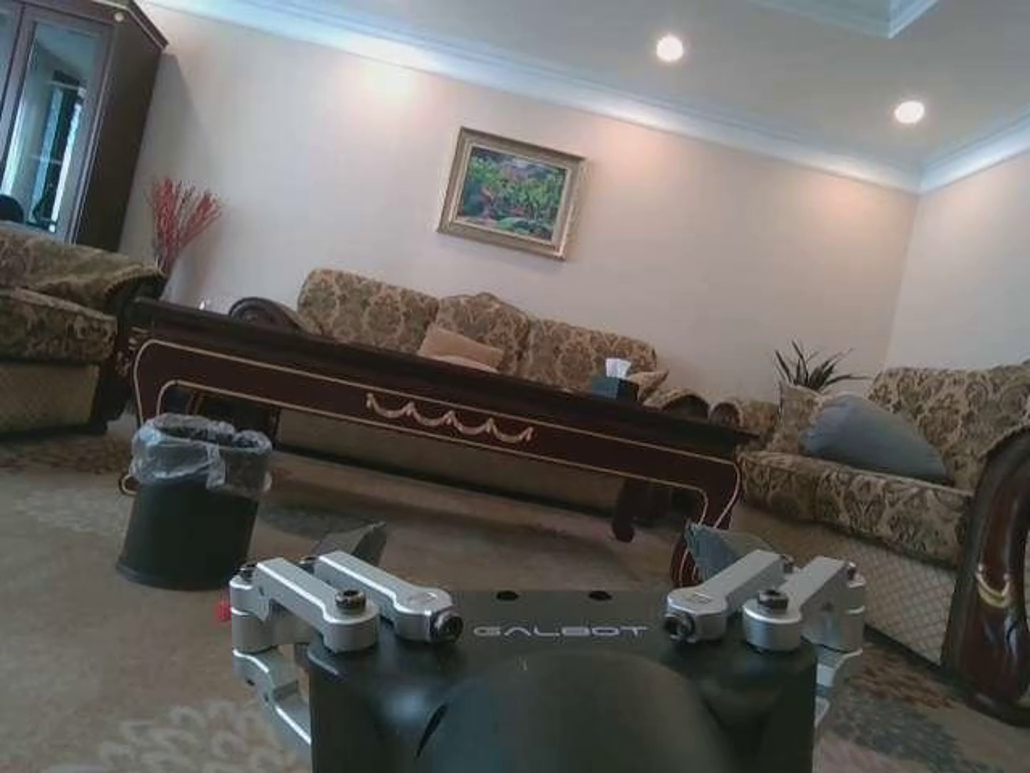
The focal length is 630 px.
1. How much is the width of the framed painting? (in meters) Digits only.
0.80
2. How much distance separates the camera from the framed painting? (in meters) Digits only.
3.91
